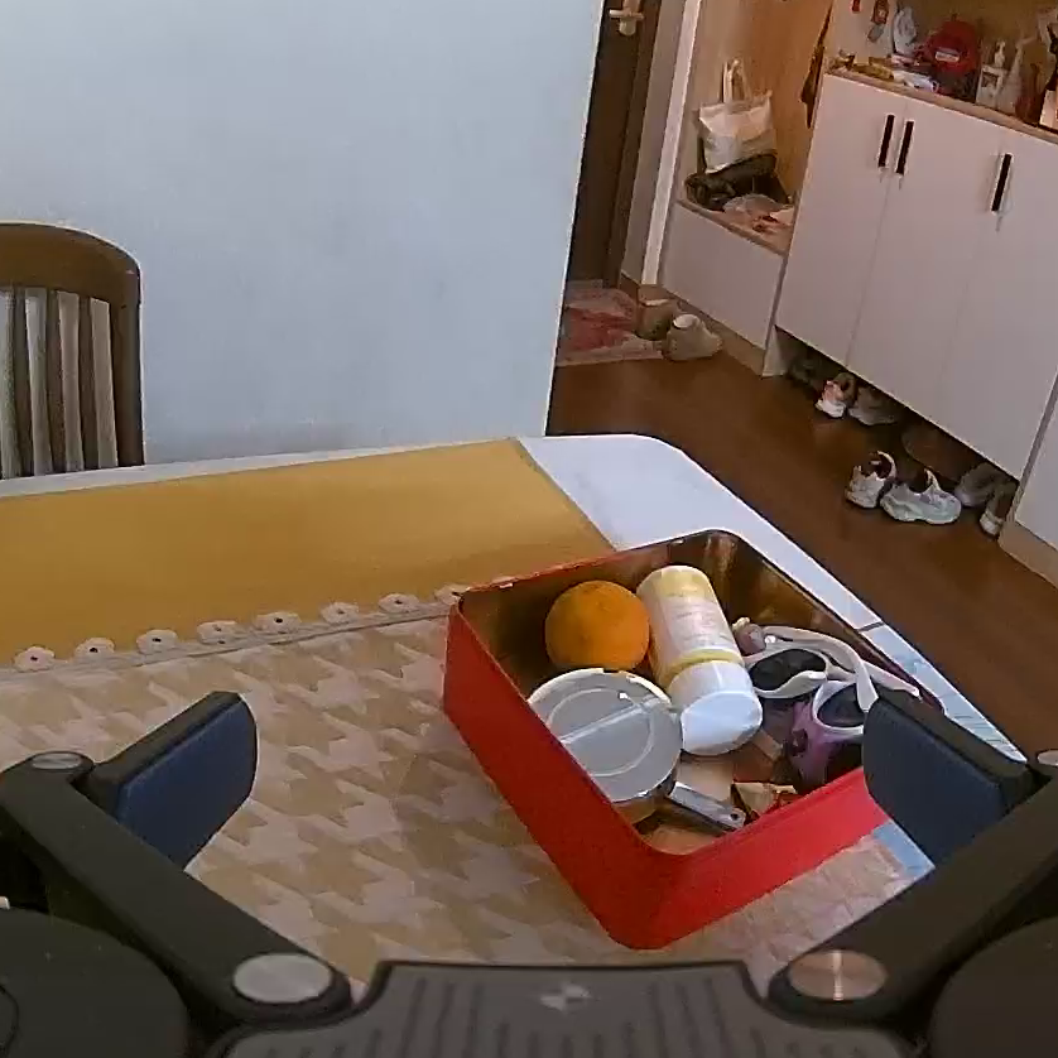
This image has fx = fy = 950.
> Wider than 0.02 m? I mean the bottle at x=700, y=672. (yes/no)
Yes.
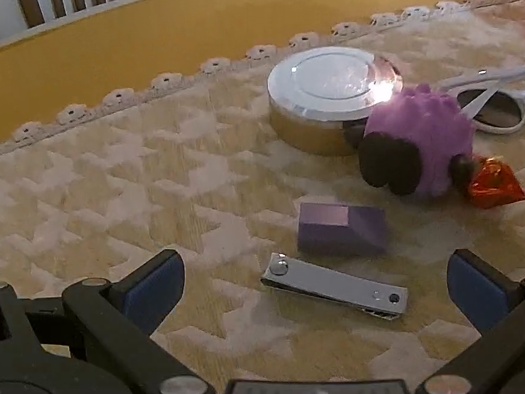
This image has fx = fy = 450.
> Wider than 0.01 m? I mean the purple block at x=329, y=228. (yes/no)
Yes.
